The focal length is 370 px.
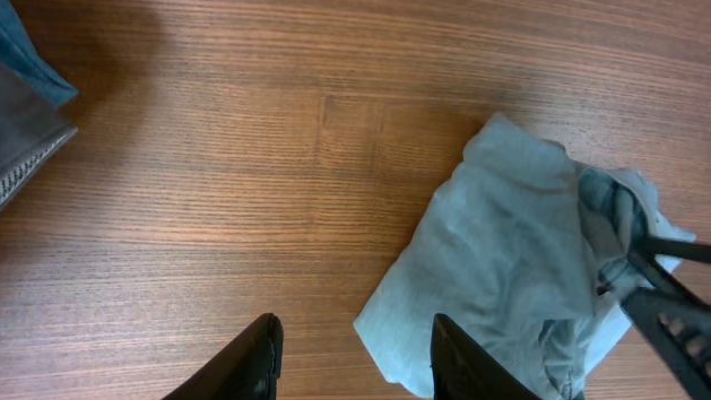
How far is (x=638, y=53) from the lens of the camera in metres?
0.245

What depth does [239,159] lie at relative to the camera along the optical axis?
221 mm

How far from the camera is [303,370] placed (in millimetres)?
271

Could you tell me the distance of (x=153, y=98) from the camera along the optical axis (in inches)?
8.03

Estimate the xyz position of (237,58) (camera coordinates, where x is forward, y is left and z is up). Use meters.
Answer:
(0.206, 0.066, 0.079)

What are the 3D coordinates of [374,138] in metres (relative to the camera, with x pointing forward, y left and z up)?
(0.232, -0.012, 0.039)

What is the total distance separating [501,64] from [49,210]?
0.285 m

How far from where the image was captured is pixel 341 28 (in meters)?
0.210

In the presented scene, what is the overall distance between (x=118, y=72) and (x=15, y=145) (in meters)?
0.066

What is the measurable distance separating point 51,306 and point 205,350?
97mm

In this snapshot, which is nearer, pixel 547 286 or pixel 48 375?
pixel 547 286

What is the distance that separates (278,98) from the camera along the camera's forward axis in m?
0.215

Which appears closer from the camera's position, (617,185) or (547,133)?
(617,185)

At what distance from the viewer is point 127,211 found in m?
0.218

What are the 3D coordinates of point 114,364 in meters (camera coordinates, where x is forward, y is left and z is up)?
(0.245, 0.162, -0.111)

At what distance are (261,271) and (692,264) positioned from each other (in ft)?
1.174

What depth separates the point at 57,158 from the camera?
0.669 feet

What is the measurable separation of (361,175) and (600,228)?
145mm

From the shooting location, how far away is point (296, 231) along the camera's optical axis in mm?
240

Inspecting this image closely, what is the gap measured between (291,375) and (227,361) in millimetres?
227

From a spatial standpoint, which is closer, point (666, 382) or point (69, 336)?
point (69, 336)

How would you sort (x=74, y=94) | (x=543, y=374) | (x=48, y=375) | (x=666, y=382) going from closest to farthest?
(x=74, y=94), (x=543, y=374), (x=48, y=375), (x=666, y=382)

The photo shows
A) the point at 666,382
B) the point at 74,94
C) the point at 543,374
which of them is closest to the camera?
the point at 74,94
